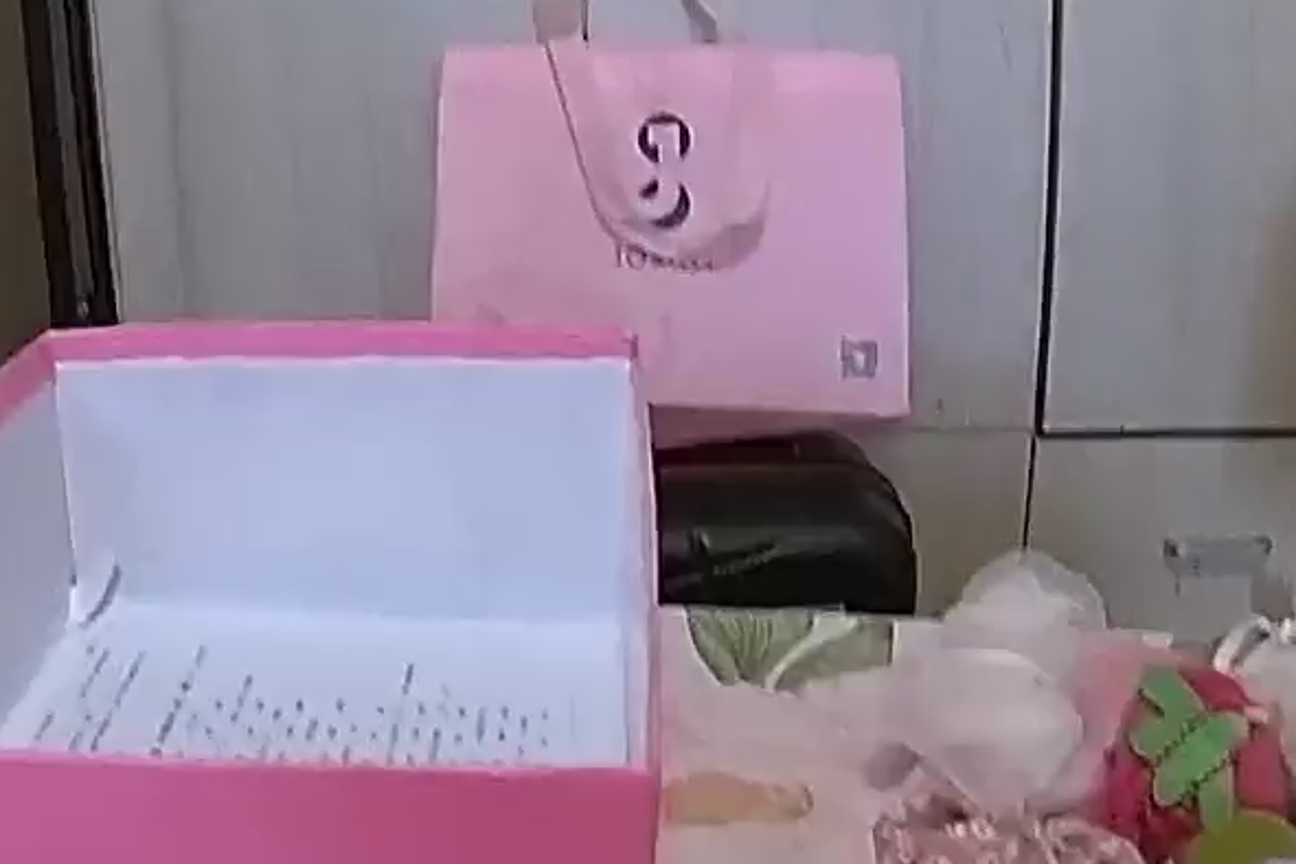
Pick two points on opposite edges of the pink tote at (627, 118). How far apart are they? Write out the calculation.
Actual span ≈ 31.0 cm
Opposite edges: (438, 112), (901, 129)
Span in the image = √((901 − 438)² + (129 − 112)²) = 463 px
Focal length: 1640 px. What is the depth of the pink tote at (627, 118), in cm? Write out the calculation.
Depth = focal length × actual span ÷ span in the image = 1640 × 31.0 ÷ 463 = 109.8 cm
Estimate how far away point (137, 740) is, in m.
0.506
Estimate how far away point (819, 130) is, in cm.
103.0
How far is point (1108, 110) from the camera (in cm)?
110.8
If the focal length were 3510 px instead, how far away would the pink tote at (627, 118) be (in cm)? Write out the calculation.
Depth = focal length × actual span ÷ span in the image = 3510 × 31.0 ÷ 463 = 235.0 cm
